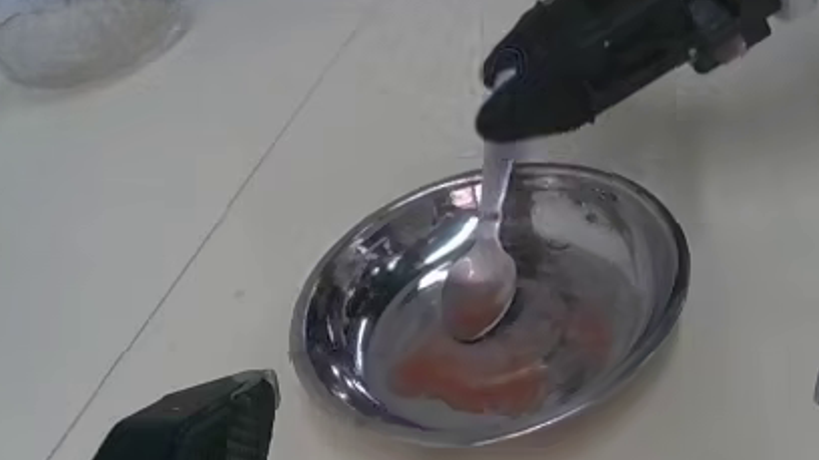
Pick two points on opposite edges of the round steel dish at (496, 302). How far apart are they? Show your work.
Physical span: about 13.7 cm
Endpoints: (299, 376), (681, 233)
Span in the image = sqrt((681 - 299)^2 + (376 - 233)^2) = 408 px
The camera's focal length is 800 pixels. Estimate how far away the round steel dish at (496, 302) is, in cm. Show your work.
Distance from the camera = focal length * physical span / span in the image = 800 * 13.7 / 408 = 26.9 cm
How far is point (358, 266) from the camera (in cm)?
30.9
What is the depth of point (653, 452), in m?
0.238
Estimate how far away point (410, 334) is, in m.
0.298
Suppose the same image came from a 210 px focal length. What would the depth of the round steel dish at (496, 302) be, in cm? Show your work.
Distance from the camera = focal length * physical span / span in the image = 210 * 13.7 / 408 = 7.1 cm
